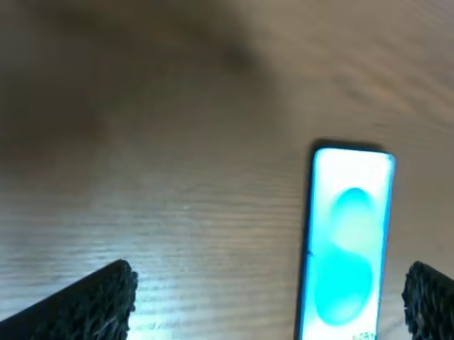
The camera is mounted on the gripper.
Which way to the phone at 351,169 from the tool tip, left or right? right
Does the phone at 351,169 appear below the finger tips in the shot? no
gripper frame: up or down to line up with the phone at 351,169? down
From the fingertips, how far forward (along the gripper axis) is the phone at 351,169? 5.1 in
